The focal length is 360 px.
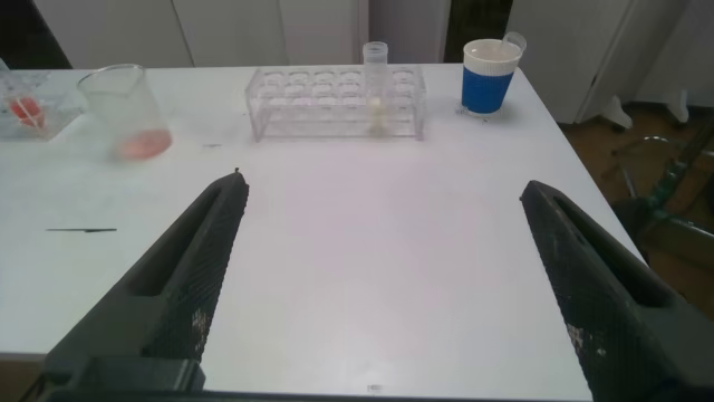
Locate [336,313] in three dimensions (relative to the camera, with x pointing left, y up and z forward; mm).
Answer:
(16, -99, 331)

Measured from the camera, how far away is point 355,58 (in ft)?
3.76

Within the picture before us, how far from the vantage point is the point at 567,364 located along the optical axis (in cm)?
29.1

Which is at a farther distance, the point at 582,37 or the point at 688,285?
the point at 582,37

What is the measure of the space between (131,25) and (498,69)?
1.36 metres

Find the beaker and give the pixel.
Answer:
[125, 112]

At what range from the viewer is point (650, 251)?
1158 millimetres

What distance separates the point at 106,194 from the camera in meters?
0.45

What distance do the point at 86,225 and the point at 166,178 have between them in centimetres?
10.3

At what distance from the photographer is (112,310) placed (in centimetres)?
7.1

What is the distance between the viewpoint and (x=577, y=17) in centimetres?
136.2

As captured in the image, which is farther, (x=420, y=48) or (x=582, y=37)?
(x=582, y=37)

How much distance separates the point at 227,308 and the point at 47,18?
1.41m

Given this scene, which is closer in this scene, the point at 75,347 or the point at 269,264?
the point at 75,347

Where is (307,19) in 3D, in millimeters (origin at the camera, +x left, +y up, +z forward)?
(157, 617, 1202)

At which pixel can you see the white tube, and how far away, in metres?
(377,89), 0.476 metres

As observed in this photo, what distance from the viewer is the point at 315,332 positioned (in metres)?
0.32

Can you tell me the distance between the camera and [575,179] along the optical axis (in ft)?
1.44

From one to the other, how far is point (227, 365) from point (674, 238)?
56.40 inches
